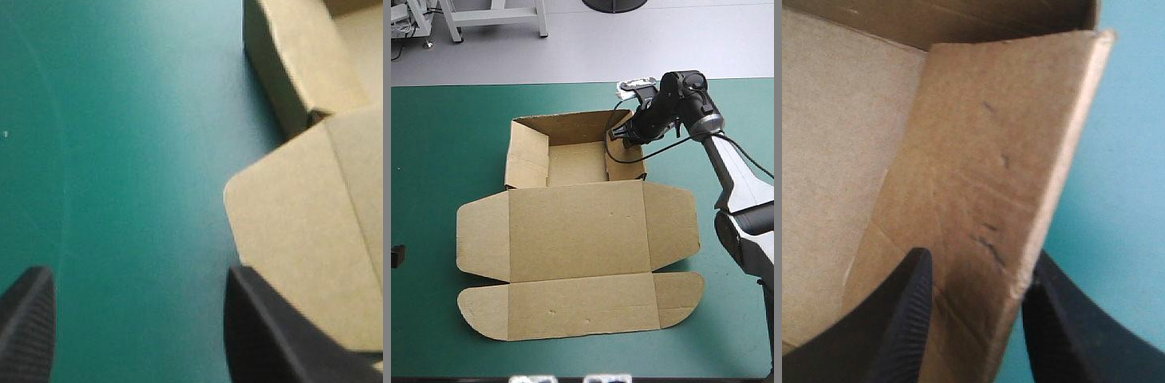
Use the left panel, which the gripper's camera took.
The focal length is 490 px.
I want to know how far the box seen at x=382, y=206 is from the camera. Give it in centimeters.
It's about 31.9 centimetres away.
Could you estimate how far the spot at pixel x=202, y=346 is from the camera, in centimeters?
The depth is 41.3 centimetres.
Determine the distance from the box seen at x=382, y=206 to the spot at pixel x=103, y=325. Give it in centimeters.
About 24.5 centimetres.
